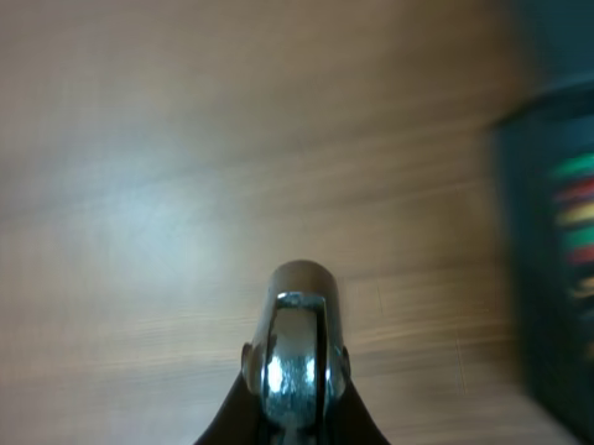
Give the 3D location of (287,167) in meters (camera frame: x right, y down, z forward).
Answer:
(-0.006, -0.038, 0.275)

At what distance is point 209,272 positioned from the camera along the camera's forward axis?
0.28 meters

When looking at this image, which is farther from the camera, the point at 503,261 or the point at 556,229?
the point at 503,261

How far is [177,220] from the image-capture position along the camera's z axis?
0.28m

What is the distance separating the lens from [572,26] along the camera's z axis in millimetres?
192

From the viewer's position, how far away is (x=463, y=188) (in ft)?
0.87

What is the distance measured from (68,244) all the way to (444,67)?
0.29 m

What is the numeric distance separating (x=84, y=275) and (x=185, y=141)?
12.3cm

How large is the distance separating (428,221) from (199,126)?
17.0cm

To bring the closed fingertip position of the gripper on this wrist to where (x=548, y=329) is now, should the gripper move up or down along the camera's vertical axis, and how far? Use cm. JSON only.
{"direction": "down", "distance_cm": 2.9}

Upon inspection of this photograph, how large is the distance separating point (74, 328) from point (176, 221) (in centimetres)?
11.2

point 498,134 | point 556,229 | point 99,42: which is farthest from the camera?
point 99,42

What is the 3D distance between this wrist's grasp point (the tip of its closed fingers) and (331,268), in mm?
181

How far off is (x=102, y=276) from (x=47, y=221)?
0.06 m

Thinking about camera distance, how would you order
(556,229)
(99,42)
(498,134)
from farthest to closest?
(99,42) → (498,134) → (556,229)

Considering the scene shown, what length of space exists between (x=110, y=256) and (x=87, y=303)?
40mm

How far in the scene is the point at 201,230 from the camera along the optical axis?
0.928 feet

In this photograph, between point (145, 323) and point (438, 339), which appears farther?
point (145, 323)

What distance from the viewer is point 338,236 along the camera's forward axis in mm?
273

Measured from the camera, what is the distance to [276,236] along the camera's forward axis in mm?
278

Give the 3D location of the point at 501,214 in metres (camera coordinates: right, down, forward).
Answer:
(0.134, -0.005, 0.262)

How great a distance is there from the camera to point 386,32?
0.27m

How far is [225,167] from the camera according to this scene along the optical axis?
0.28m

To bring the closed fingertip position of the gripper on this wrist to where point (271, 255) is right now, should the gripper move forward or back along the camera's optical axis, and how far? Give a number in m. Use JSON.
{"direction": "forward", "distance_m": 0.183}

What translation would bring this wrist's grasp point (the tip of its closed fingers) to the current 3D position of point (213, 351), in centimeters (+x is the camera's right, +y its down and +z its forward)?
(-5.9, 5.8, 19.0)

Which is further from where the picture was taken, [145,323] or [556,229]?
[145,323]

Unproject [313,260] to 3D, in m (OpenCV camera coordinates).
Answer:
(0.011, 0.026, 0.275)
